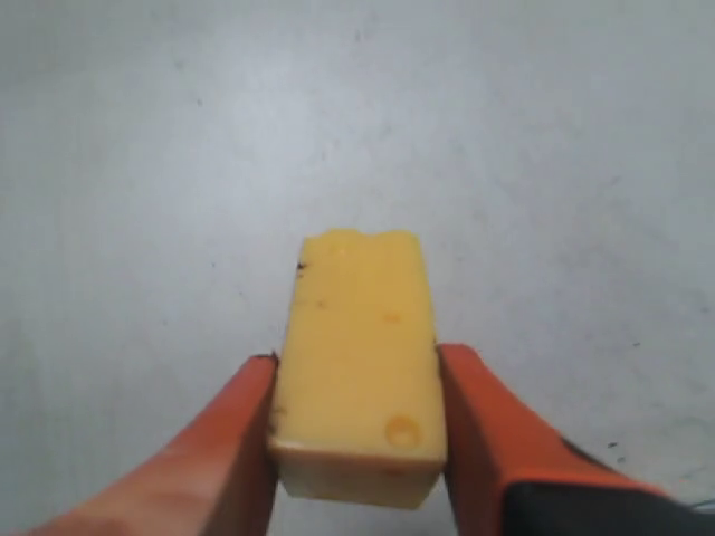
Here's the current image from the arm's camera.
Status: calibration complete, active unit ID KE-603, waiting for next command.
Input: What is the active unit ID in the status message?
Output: KE-603
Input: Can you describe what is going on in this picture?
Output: A yellow block with a small round mark near one end is held between two orange and dark gripper fingers. Behind it is a plain pale grey surface with a few small specks and marks.
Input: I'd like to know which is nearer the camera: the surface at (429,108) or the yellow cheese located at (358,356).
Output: Weighing the surface at (429,108) against the yellow cheese located at (358,356) for camera distance, the nearer is the yellow cheese located at (358,356).
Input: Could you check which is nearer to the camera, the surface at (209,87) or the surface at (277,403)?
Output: Weighing the surface at (209,87) against the surface at (277,403) for camera distance, the nearer is the surface at (277,403).
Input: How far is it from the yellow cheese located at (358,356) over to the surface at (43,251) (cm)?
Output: The 3D distance between the yellow cheese located at (358,356) and the surface at (43,251) comes to 20.6 centimeters.
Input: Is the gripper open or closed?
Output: Closed on an object
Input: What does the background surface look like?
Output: Plain pale grey, with small specks
